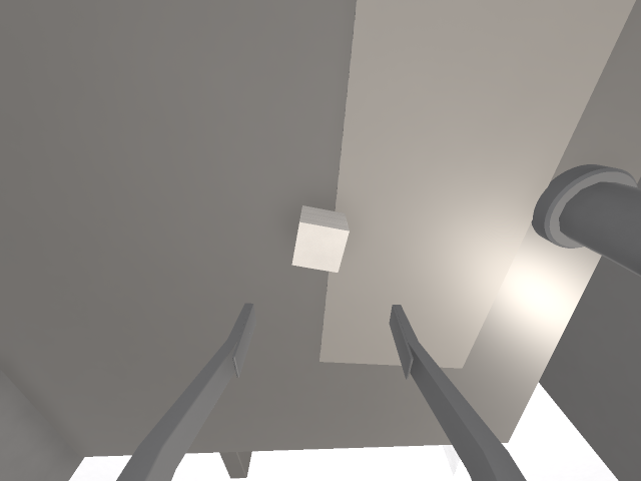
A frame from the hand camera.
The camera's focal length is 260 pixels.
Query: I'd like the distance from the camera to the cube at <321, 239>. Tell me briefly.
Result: I'd say 0.252 metres.
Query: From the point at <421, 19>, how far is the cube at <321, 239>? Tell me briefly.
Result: 0.205 metres
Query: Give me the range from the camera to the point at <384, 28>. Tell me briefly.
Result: The point at <384, 28> sits about 0.217 metres away.
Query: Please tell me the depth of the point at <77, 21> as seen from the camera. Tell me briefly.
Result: About 0.217 metres from the camera.
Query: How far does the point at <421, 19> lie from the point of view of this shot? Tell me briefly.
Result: Looks like 0.215 metres.
